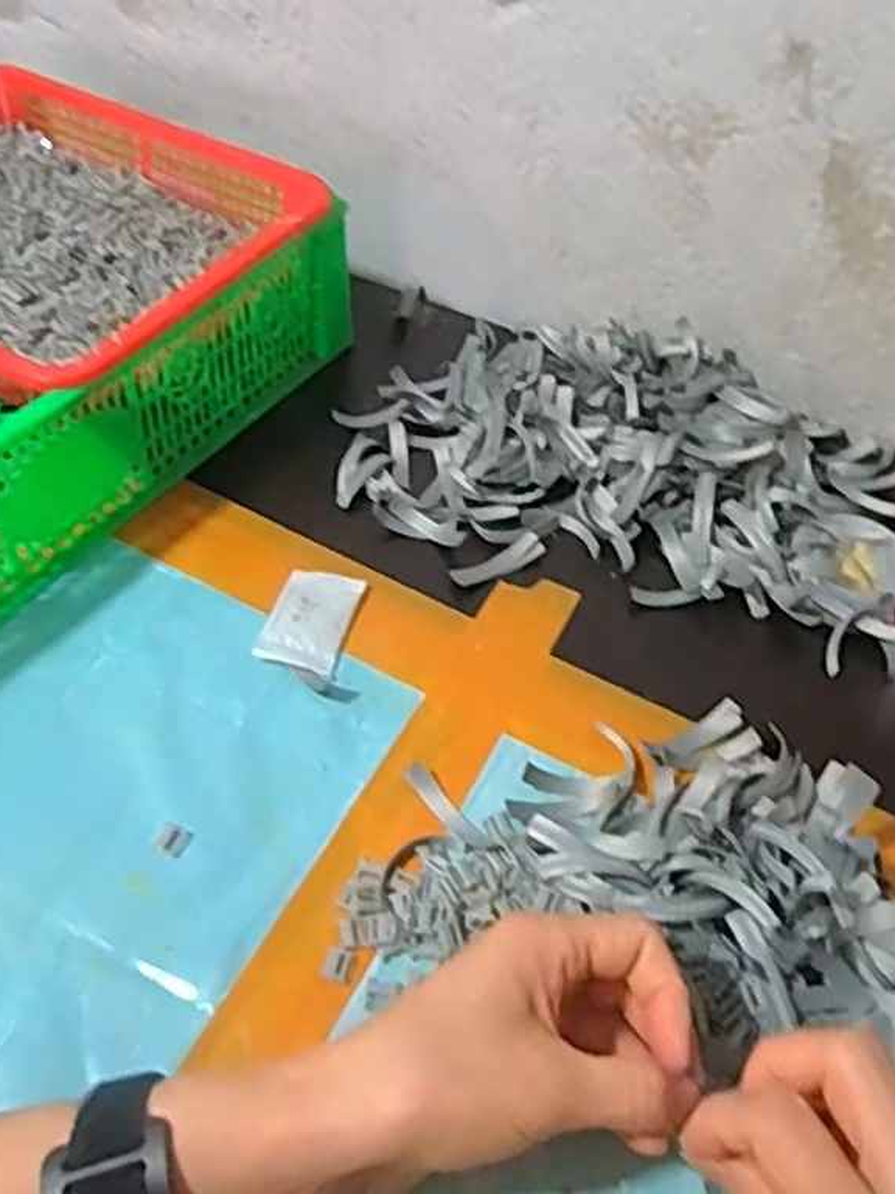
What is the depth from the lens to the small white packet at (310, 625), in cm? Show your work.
Edges: (336, 573), (299, 674)
Actual size across the view ~ 5.4 cm
Size in pixels = sqrt((336 - 299)**2 + (674 - 573)**2) = 108 px
Focal length ~ 970 px
Distance = focal length * actual size / size in pixels = 970 * 5.4 / 108 = 48.5 cm
